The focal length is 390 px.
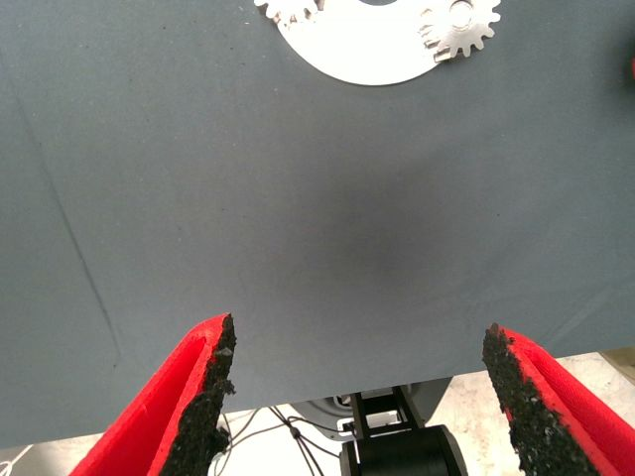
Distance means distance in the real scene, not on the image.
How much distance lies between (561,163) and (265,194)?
215mm

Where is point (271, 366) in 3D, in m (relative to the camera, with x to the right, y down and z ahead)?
(-0.044, 0.104, 0.325)

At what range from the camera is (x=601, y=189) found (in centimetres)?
28.8

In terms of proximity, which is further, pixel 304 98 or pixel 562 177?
pixel 562 177

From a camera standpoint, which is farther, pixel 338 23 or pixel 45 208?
pixel 45 208

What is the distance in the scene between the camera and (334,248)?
291mm

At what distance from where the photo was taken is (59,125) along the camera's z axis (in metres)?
0.247

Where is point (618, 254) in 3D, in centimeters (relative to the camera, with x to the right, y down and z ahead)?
(23.8, 0.9, 30.9)

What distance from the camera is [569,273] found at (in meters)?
0.312

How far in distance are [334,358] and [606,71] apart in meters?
0.288

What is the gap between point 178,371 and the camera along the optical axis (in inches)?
3.09

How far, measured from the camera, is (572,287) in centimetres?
31.7

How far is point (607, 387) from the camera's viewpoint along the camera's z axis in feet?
5.065

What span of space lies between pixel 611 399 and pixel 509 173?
5.867 feet

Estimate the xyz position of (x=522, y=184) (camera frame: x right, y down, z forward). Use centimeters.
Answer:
(14.5, -4.3, 28.2)

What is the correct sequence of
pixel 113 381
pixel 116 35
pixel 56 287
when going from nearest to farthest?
pixel 116 35 → pixel 56 287 → pixel 113 381

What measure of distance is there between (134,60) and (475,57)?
0.708ft

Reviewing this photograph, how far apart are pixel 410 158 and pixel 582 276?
18.0 centimetres

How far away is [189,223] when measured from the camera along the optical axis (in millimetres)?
276

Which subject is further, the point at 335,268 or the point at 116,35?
the point at 335,268

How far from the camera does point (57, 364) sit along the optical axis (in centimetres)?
31.0

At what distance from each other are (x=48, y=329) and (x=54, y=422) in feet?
0.312

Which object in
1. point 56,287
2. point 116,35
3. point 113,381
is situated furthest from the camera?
point 113,381
